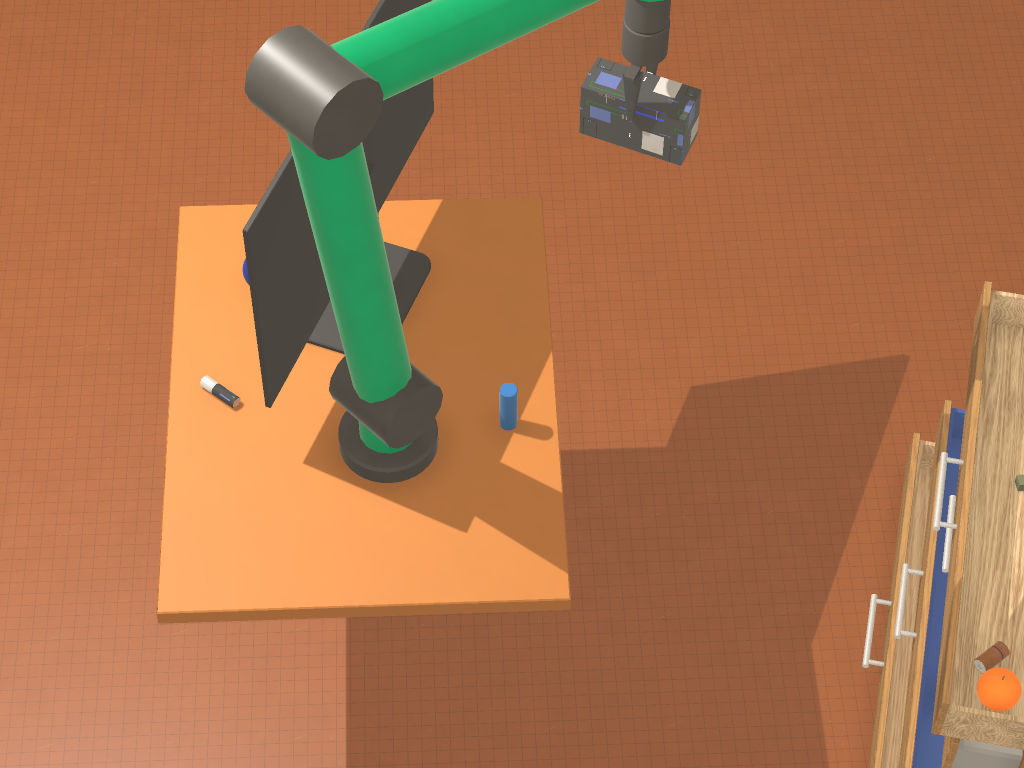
Operator: depth of the box at [654, 114]
Robot: I'd say 10.3 feet.
Operator: Length of the straight line joining the box at [654, 114] and the battery at [220, 391]?
Robot: My estimate is 2.5 feet.
Operator: Is the cylinder at [508, 406] nearer to the point the photo was taken from than the point at [317, 227]?
Robot: Nope
Operator: Find the depth of the point at [369, 450].
Robot: Looks like 10.5 feet.
